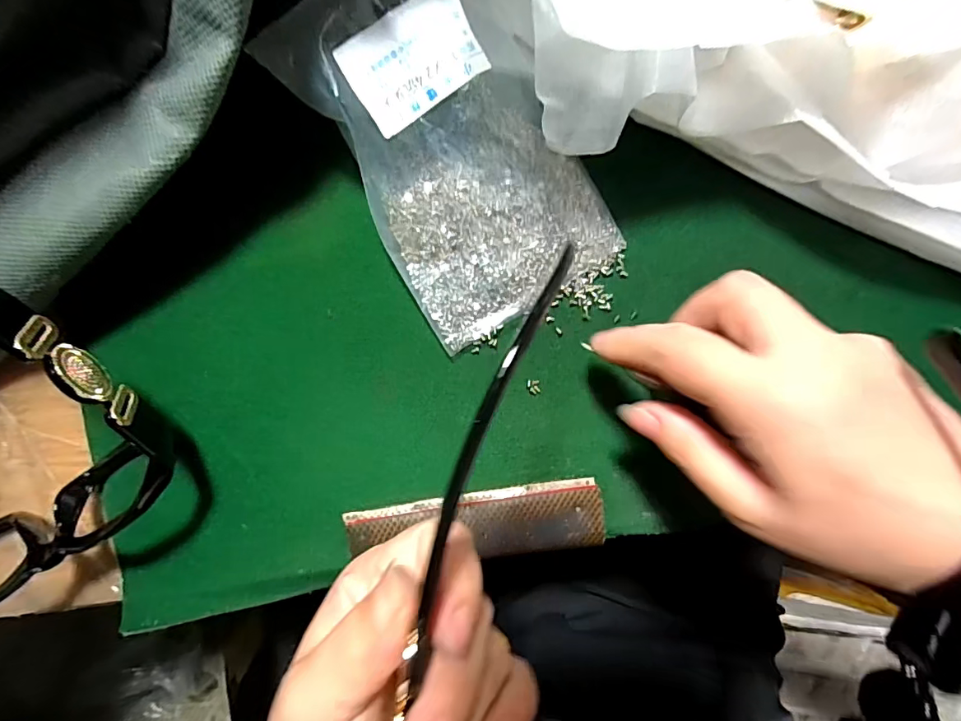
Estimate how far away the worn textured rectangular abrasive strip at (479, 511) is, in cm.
22.8
